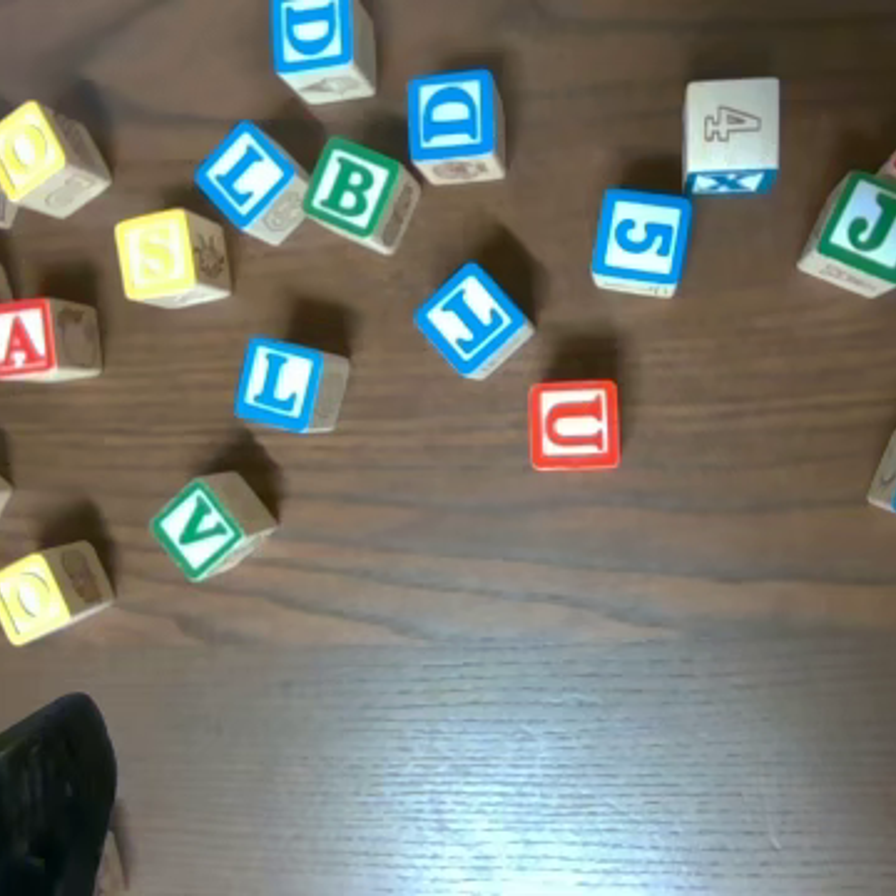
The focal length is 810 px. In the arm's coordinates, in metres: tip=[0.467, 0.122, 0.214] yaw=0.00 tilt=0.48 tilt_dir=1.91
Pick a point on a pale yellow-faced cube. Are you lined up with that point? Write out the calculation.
Pale yellow-faced cube: pixel (168, 240)
Where the gripper would land: (591, 546)
Offset right in the picture ≈ -0.158 m
Offset up in the picture ≈ 0.115 m
Picture right, in the arm's axes = (cos(yaw), sin(yaw)) = (cos(0.00), sin(0.00)) = (1.000, 0.000)
Picture up, in the arm's axes = (-sin(yaw), cos(yaw)) = (0.000, 1.000)
Move = offset right × picture right + offset up × picture up = -0.158 × (1.000, 0.000) + 0.115 × (0.000, 1.000) = (-0.158, 0.115) m
Target = tip + move = (0.467, 0.122) + (-0.158, 0.115) = (0.309, 0.237) m
Distance to move = √((-0.158)² + 0.115²) = 0.195 m
Lined up (within 0.02 m)? 0.195 ≥ 0.02, so no
